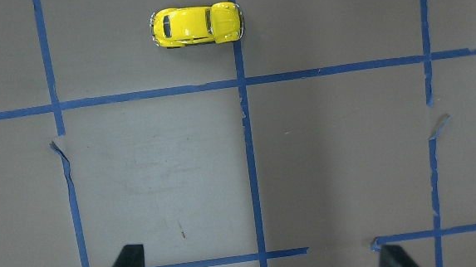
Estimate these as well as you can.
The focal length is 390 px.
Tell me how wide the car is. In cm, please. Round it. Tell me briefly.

Best guess: 4 cm.

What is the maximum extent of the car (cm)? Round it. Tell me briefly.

About 11 cm, I think.

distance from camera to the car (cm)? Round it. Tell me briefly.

Looks like 45 cm.

